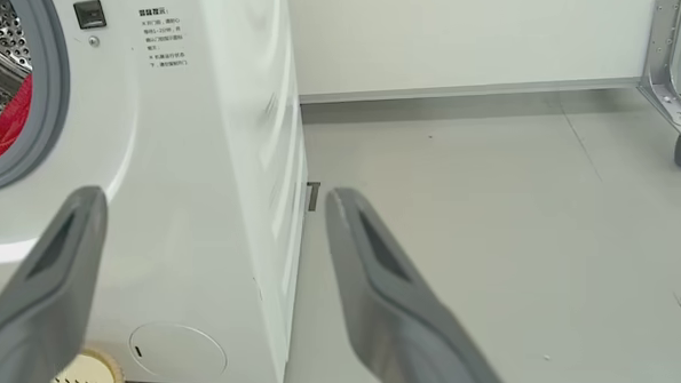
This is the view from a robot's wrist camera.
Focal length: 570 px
| the spot at pixel 633,342 distance from viewpoint | 72 cm |
| dist the spot at pixel 280,302 to the spot at pixel 408,134 | 59 cm |
| camera-to-spot at pixel 280,302 distance | 62 cm |
| the spot at pixel 371,111 to the spot at pixel 148,193 straight line | 80 cm |
| camera-nearest of the spot at pixel 270,265 and the spot at pixel 148,193 | the spot at pixel 148,193 |
| viewer distance to the spot at pixel 442,264 | 83 cm |
| the spot at pixel 371,111 camera distance | 122 cm |
